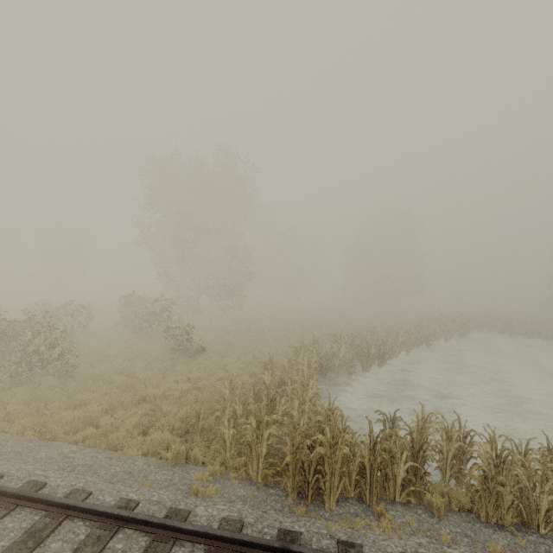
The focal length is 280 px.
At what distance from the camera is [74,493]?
17.7 feet

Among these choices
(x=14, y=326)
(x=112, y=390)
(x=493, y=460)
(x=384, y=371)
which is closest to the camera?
(x=493, y=460)

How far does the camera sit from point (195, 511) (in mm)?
5211

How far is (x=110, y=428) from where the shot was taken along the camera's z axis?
8.11 metres

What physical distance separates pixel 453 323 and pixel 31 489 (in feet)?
101

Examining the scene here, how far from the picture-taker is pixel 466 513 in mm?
5758

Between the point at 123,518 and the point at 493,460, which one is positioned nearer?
the point at 123,518

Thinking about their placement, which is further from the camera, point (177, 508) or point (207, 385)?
point (207, 385)

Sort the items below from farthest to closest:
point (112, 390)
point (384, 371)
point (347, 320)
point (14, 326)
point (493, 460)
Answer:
point (347, 320)
point (384, 371)
point (14, 326)
point (112, 390)
point (493, 460)

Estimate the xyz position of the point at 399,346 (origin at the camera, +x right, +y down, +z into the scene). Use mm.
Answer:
(8983, 5138, 20172)

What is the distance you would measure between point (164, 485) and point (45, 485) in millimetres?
2312

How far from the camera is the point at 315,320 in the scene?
3075cm

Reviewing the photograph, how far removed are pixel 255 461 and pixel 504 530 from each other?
5.05m

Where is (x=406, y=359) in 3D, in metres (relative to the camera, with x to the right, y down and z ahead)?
(8.97, 5.69, 19.08)

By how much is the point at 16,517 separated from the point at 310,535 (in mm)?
5225

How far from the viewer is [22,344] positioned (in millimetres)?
10844

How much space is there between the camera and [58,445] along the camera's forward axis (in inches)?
283

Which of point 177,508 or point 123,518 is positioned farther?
point 177,508

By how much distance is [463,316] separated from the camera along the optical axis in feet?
105
